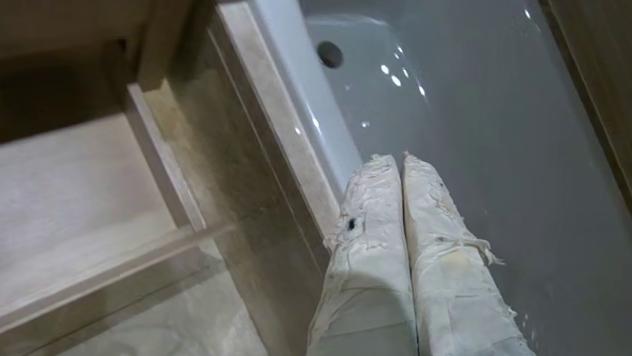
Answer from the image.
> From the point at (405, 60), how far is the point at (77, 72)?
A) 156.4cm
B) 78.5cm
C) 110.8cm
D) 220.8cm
B) 78.5cm
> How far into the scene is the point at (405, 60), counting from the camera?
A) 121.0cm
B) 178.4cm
A) 121.0cm
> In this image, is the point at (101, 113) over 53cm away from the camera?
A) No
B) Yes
B) Yes
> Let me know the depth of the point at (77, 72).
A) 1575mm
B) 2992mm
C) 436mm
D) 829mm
D) 829mm
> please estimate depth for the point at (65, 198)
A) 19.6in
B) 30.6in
B) 30.6in
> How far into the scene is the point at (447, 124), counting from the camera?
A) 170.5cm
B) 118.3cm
B) 118.3cm
